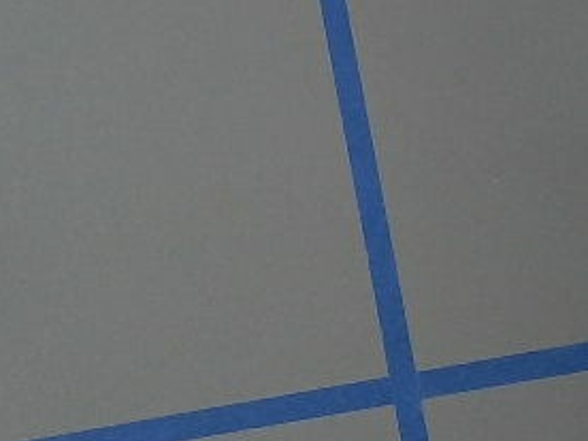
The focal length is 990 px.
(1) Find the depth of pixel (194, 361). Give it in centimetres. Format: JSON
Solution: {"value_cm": 37.9}
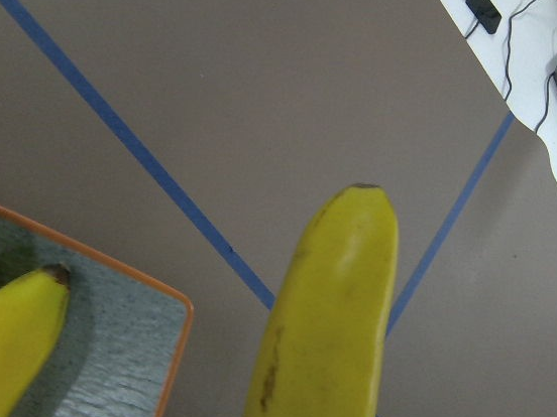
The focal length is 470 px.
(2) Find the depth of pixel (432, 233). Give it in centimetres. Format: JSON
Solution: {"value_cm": 42.9}
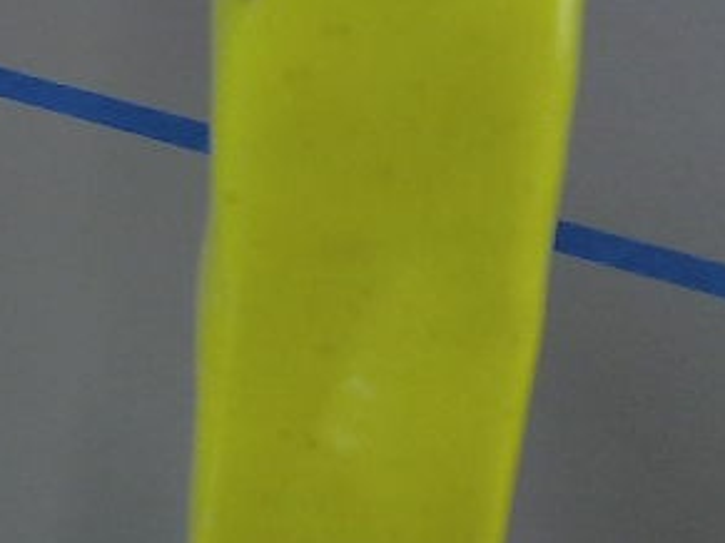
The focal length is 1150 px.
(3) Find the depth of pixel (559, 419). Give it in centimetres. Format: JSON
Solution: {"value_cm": 36.5}
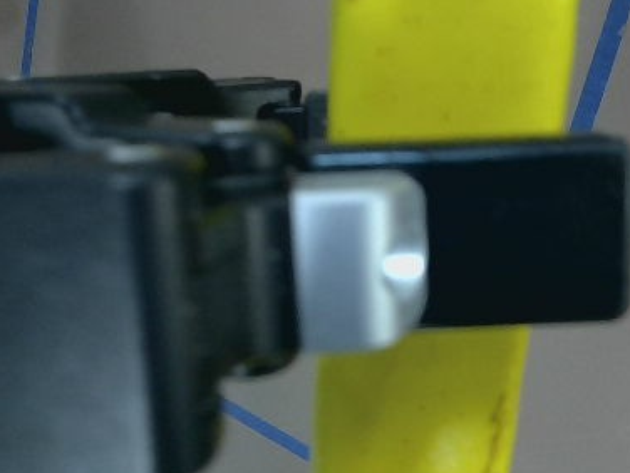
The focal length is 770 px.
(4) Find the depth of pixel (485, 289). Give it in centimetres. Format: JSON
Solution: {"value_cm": 9.1}
